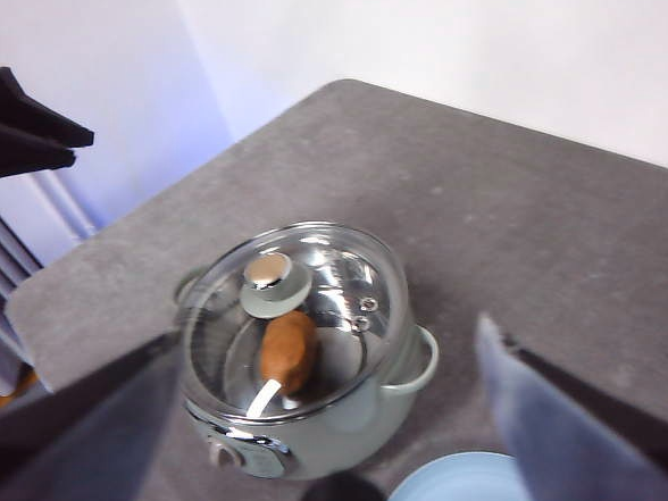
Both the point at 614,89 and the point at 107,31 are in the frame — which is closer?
the point at 614,89

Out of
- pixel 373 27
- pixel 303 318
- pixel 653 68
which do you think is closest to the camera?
pixel 303 318

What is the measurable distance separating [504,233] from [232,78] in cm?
105.3

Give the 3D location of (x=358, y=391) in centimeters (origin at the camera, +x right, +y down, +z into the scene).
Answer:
(2.1, 11.9, 43.3)

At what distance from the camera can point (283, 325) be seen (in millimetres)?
527

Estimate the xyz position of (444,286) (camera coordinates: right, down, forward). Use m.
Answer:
(0.141, 0.046, 0.651)

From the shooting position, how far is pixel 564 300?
0.601 metres

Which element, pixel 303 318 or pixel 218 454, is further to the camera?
pixel 303 318

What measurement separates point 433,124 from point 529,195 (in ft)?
0.823

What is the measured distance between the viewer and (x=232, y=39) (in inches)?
53.01

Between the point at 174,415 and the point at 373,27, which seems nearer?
the point at 174,415

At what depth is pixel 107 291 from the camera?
0.774m

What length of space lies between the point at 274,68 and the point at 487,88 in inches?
24.26

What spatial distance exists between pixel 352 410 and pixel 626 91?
57.7 cm

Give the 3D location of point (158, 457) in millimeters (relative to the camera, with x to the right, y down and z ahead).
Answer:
(-193, 228, 571)

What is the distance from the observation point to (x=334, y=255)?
22.42 inches

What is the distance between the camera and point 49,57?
47.88 inches

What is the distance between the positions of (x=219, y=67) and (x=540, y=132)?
39.34 inches

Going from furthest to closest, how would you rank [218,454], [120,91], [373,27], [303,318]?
[120,91], [373,27], [303,318], [218,454]

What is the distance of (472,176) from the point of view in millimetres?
784

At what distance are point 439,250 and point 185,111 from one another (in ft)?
3.498

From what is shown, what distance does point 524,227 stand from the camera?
691mm

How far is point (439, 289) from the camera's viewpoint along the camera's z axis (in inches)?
25.60
